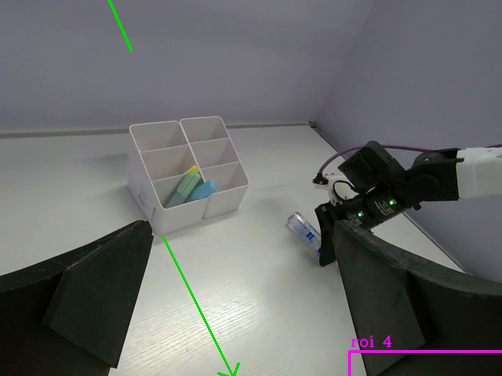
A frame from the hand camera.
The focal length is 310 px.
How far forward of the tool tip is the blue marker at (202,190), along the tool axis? 10.0in
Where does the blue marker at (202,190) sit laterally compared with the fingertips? left by 3.2in
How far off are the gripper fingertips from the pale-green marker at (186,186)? 15.5in
